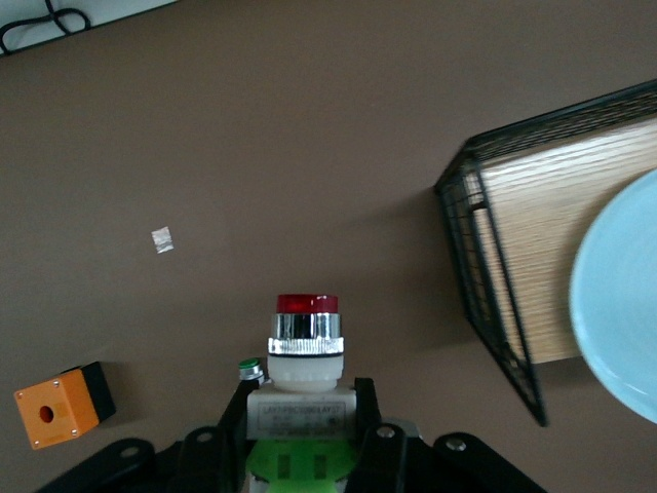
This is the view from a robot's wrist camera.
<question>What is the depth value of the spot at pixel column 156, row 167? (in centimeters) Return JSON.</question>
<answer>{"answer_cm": 50.9}</answer>
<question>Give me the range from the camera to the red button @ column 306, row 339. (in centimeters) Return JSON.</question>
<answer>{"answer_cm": 14.1}</answer>
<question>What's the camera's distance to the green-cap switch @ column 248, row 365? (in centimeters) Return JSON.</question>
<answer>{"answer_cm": 48.5}</answer>
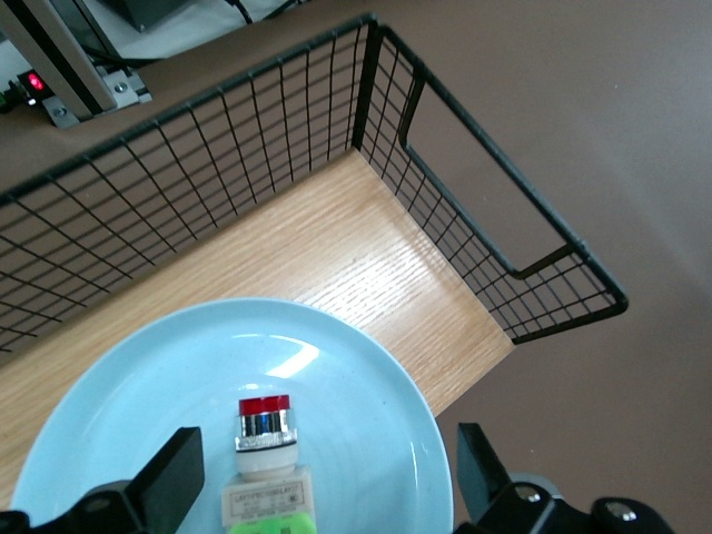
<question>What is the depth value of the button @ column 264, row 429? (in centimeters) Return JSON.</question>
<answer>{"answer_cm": 19.0}</answer>
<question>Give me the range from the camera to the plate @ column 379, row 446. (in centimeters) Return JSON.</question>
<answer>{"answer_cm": 21.4}</answer>
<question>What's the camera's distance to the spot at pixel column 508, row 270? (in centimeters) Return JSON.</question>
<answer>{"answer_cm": 21.0}</answer>
